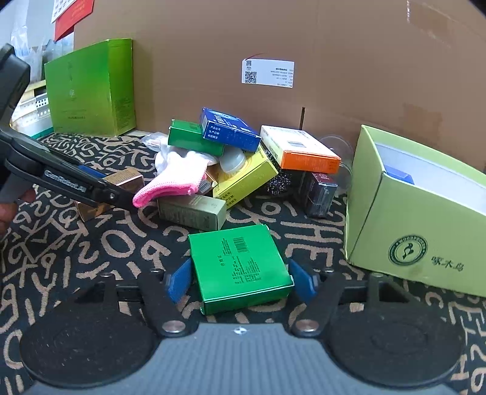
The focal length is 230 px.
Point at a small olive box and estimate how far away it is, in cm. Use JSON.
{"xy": [191, 211], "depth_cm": 19.2}
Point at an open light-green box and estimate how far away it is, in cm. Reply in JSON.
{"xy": [416, 219], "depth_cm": 12.8}
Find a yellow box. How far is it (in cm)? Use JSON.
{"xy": [243, 179], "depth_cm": 21.3}
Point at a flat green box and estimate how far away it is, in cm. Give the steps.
Position in the image: (238, 269)
Opposite edges: (196, 275), (282, 259)
Apparent size = √((282 − 196)² + (275 − 259)²) = 87 px
Real size ≈ 5.3 cm
Distance = focal length × real size ÷ apparent size = 230 × 5.3 ÷ 87 = 14.0 cm
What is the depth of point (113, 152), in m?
0.33
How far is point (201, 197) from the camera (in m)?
0.20
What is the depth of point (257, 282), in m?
0.12
